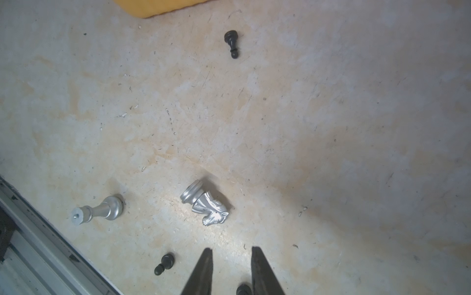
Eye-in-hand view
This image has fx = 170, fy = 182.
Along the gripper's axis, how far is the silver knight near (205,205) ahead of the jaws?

About 6.9 centimetres.

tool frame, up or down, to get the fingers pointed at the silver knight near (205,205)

Move down.

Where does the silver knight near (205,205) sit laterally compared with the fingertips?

3.0 centimetres left or so.

